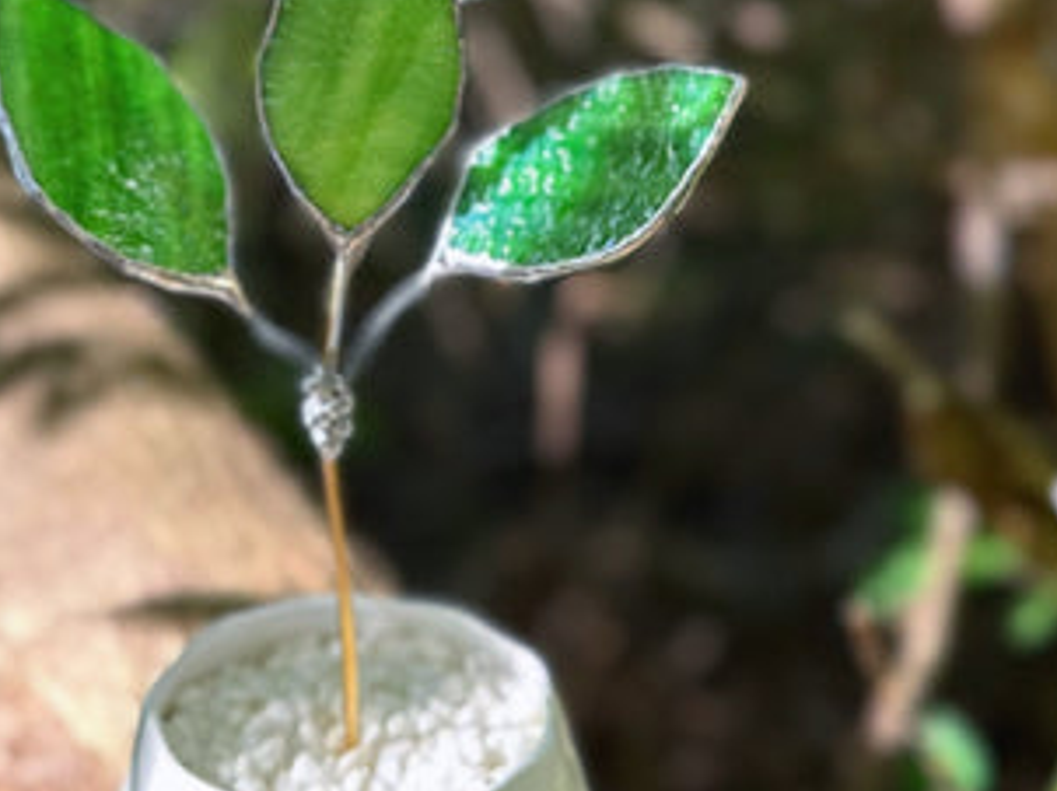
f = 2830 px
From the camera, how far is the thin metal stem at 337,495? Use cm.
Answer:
Roughly 49.6 cm.
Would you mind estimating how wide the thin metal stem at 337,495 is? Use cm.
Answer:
About 0.3 cm, judging by the image.
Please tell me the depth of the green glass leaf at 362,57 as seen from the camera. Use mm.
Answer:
About 478 mm.
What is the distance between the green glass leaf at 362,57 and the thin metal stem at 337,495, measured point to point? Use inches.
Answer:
Around 3.1 in, point to point.
